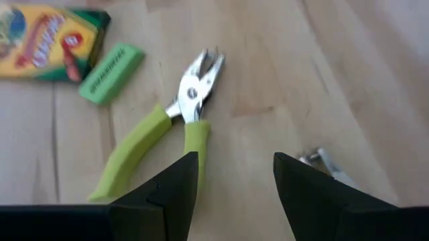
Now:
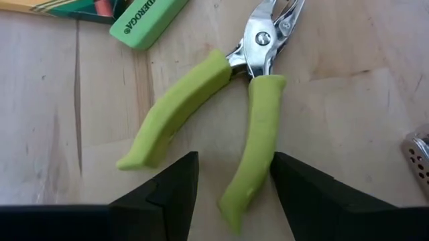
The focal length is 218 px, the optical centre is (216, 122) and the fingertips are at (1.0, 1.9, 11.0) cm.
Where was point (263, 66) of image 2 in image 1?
[193, 114]
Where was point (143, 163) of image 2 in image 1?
[107, 195]
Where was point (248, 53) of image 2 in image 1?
[182, 105]
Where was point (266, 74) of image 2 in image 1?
[195, 120]
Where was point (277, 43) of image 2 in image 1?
[202, 96]
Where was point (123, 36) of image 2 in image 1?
[90, 95]
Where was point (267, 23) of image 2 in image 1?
[195, 80]
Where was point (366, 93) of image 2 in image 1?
[270, 125]
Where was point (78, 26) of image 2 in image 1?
[54, 85]
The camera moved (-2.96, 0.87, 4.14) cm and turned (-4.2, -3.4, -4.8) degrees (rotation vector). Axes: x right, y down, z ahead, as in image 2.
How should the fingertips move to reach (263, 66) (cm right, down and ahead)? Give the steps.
In image 1: (193, 114)
Lens distortion: small
With the camera's turn undone = (193, 114) rotated by (4.2, 3.4, 4.8) degrees = (207, 97)
Disparity in x = 207 - 263 = -56 px
Pixels from centre = 207 - 216 = -9 px
Depth = (focal length · move right - pixels from centre · move ahead) / disparity = (218 · (-2.96) - (-9) · 4.14) / (-56) = (-645.28 - (-37.26)) / (-56) = -608.02 / (-56) = 10.9 cm
Right of the camera = (x - centre x) · depth / focal length = (263 - 216) · 10.9 / 218 = 2.4 cm
Down from the camera = (y - centre y) · depth / focal length = (66 - 122) · 10.9 / 218 = -2.8 cm
Offset = (right, down, depth) - fingertips = (2.4, -2.8, 10.9) - (1.0, 1.9, 11.0) = (1.4, -4.7, -0.1) cm
Would closing now pinch that exact spot? no
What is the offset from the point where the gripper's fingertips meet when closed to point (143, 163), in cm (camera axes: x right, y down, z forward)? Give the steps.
In image 1: (107, 195)
Lens distortion: small, but the point shifts too little to triangulate reliably
Depth ≈ 10.0 cm
Right of the camera = (x - centre x) · depth / focal length = (143 - 216) · 10.0 / 218 = -3.3 cm
Down from the camera = (y - centre y) · depth / focal length = (163 - 122) · 10.0 / 218 = 1.9 cm
Offset = (right, down, depth) - fingertips = (-3.3, 1.9, 10.0) - (1.0, 1.9, 11.0) = (-4.3, 0.0, -1.0) cm
Would closing now pinch that exact spot? maybe
